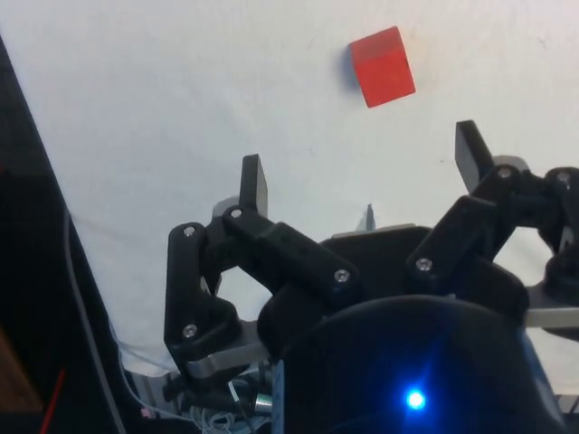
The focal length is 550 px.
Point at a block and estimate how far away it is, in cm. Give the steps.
Position in the image: (383, 71)
Endpoints: (371, 35), (393, 99)
Apparent size = √((393 - 371)² + (99 - 35)²) = 68 px
Real size ≈ 6.7 cm
Depth = focal length × real size / apparent size = 550 × 6.7 / 68 = 54.2 cm
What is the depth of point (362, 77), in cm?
52.0
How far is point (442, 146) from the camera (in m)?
0.63
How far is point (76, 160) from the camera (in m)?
0.65
